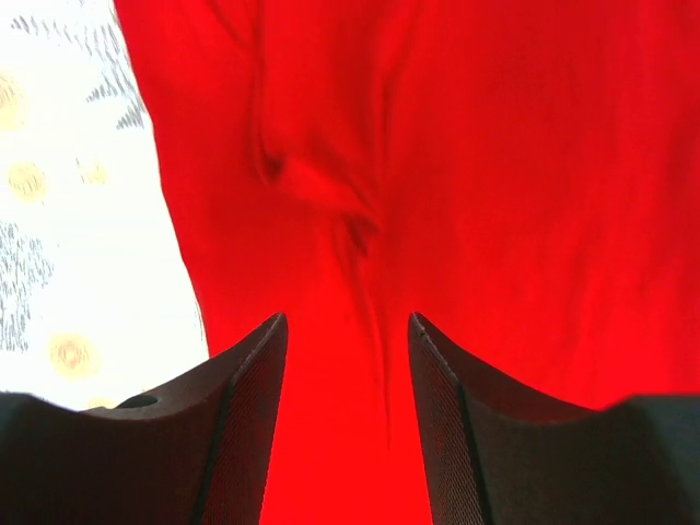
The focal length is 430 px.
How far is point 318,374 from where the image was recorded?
0.258 meters

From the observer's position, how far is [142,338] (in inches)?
10.11

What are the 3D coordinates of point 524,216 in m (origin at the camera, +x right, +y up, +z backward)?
(0.095, 0.028, -0.233)

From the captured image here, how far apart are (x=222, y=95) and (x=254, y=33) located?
0.106 feet

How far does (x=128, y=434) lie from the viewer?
0.045 m

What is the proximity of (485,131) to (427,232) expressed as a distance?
2.34 inches

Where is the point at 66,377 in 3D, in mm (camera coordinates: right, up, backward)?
(-177, -69, -265)

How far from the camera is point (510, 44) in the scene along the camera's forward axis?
0.677 feet

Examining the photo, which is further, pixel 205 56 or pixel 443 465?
pixel 205 56

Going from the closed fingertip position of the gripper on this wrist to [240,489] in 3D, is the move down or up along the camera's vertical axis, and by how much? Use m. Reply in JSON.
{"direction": "down", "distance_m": 0.027}

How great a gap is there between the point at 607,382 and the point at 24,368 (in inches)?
14.28

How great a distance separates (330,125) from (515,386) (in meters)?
0.164

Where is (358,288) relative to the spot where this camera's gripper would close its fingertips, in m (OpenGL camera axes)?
(0.006, 0.007, -0.095)

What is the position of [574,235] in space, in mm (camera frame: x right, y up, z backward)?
(125, 18, -237)

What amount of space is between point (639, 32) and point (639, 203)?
8.5 cm

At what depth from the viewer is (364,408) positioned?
0.267 m

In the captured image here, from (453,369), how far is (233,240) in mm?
166

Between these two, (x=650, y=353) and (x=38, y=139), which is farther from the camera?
(x=650, y=353)

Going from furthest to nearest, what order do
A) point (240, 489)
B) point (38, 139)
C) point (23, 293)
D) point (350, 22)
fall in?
point (23, 293)
point (38, 139)
point (350, 22)
point (240, 489)

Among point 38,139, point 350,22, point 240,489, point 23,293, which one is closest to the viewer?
point 240,489

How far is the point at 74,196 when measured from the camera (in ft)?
0.756

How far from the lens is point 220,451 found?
76 mm

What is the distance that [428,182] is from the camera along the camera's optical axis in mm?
227

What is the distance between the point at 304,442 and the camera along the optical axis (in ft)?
0.903

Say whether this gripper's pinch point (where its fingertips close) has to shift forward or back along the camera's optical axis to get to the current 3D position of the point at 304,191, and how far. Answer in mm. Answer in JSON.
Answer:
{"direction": "forward", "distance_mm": 74}

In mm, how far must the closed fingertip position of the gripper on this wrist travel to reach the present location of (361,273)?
93
